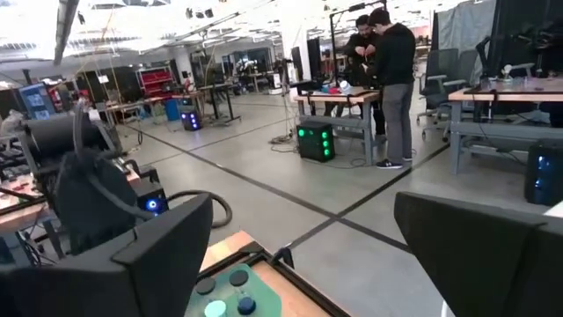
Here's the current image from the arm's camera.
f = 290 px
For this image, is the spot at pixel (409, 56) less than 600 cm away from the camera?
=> yes
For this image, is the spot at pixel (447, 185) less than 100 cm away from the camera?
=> no
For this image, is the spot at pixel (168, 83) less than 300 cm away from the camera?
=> no
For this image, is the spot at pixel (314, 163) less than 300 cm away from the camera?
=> no
